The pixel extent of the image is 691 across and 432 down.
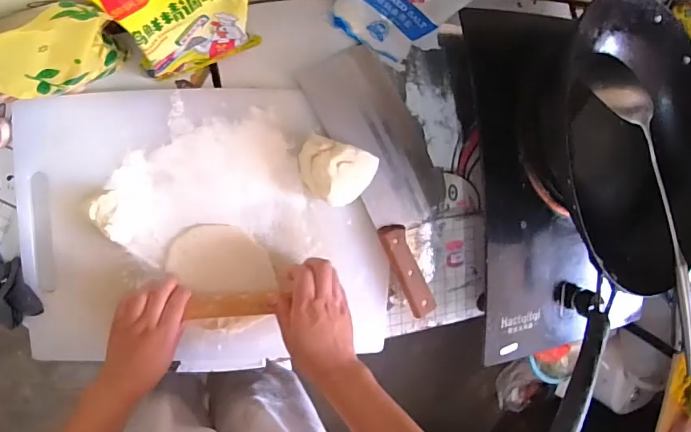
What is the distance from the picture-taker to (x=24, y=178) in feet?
1.526

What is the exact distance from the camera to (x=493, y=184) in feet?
1.855

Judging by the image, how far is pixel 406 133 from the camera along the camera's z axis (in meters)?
0.596

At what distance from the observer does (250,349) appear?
1.872 ft

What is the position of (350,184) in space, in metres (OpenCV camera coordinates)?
(0.006, -0.034, 0.537)

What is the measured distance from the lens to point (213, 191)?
0.526 metres

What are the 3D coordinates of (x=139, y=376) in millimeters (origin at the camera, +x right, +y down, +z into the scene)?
(-202, 161, 445)

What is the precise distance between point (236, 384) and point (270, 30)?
499mm

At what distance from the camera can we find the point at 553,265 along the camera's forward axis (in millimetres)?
615

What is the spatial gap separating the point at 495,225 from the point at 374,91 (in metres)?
0.207

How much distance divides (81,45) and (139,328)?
282mm

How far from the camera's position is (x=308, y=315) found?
1.636ft

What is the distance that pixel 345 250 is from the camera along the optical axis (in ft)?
1.914

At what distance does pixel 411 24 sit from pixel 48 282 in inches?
20.16

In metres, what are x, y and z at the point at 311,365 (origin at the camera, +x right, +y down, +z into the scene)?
(-0.031, 0.150, 0.487)

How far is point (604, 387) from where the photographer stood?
1.274 metres
